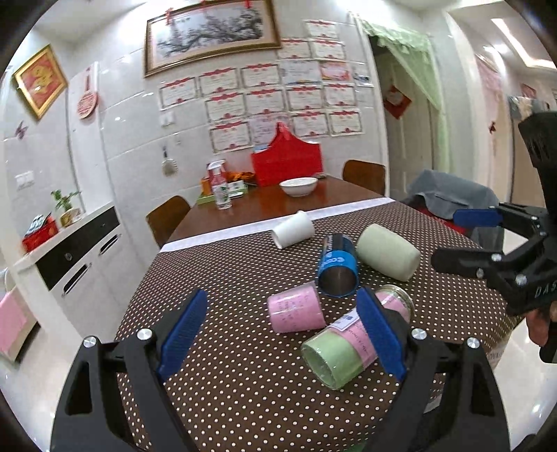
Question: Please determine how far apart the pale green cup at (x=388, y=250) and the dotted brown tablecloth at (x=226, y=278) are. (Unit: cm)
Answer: Approx. 32.3 centimetres.

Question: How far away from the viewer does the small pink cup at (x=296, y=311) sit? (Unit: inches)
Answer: Approx. 10.2 inches.

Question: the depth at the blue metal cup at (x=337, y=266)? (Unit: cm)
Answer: Approx. 31.1 centimetres.

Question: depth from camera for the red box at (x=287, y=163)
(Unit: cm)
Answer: Approx. 122.5 centimetres.

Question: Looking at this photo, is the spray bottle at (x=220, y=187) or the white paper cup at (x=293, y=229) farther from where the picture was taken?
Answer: The spray bottle.

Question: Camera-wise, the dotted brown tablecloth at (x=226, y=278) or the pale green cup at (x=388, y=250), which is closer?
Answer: The pale green cup.

